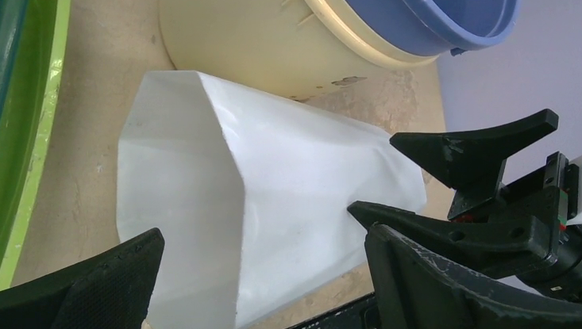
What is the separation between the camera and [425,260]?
0.327 ft

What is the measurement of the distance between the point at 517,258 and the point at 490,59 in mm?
663

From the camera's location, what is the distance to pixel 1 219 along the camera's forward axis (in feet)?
0.747

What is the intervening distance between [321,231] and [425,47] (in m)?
0.147

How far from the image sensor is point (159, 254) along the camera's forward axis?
0.462 ft

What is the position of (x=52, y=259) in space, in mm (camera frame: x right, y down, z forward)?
(-216, 86, 301)

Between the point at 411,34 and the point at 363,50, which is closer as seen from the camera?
the point at 411,34

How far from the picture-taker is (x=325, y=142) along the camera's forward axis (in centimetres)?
26.3

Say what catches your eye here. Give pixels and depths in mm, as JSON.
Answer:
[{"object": "container", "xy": [264, 188], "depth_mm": 210}]

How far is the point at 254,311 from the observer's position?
201 millimetres

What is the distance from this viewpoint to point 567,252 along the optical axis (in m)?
0.223

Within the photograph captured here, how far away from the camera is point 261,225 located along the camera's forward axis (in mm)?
208

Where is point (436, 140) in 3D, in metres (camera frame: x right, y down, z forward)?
(0.126, -0.021, 0.297)

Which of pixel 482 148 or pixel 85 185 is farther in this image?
pixel 85 185

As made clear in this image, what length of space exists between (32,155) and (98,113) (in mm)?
113

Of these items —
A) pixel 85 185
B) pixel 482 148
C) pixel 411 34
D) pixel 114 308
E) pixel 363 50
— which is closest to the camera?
pixel 114 308

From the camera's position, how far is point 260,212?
0.681 feet

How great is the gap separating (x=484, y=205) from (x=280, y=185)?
6.59 inches
